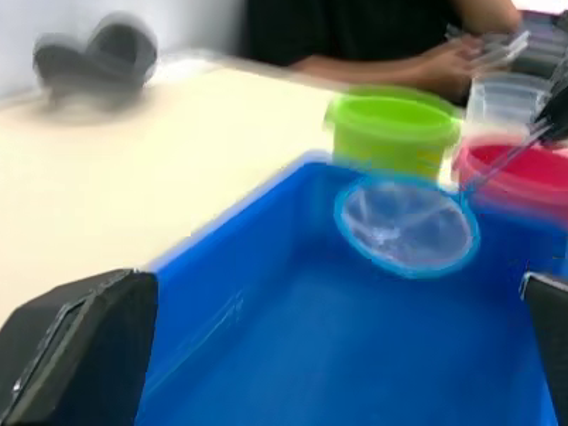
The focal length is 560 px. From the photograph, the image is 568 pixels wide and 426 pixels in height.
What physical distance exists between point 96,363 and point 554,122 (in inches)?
12.88

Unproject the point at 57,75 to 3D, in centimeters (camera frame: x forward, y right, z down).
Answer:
(68.4, -26.7, -16.0)

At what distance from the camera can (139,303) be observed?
0.293 ft

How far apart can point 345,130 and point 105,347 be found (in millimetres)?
404

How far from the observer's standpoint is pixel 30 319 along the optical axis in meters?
0.07

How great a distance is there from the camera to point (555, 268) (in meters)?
0.32

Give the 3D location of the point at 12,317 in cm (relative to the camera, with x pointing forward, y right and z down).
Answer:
(7.3, -3.5, 1.4)

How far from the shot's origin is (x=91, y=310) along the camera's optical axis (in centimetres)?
7.3

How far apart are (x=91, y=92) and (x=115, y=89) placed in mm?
32

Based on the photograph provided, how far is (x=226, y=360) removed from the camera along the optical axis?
0.30m

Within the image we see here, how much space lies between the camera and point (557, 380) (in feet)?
0.28

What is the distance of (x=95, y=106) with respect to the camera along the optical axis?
2.401 feet

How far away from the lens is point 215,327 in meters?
0.32

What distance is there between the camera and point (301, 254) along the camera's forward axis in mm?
396

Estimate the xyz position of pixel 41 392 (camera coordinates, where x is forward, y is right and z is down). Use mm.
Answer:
(59, -26, 19)

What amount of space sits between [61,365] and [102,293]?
0.62 inches

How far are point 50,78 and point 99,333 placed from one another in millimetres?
686
